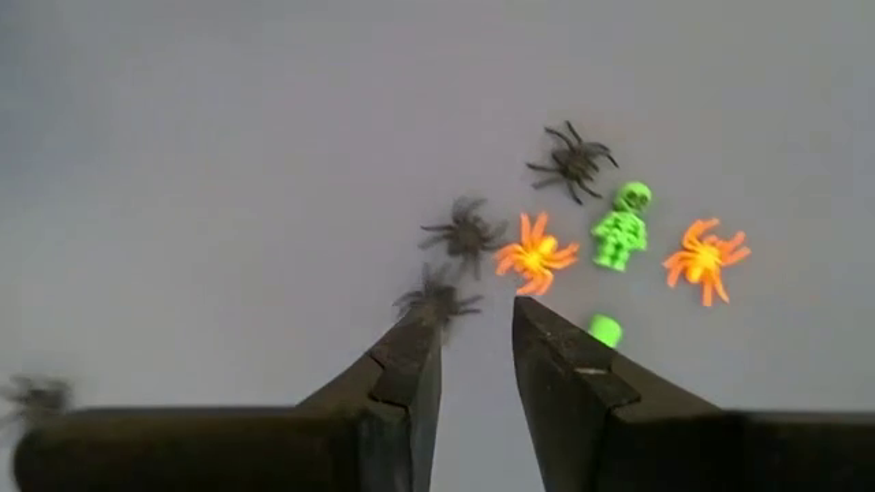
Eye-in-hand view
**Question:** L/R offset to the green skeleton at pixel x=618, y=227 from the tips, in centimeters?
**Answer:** right by 6.1 centimeters

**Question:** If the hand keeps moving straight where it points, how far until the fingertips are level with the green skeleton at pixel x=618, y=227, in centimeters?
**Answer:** 6.9 centimeters

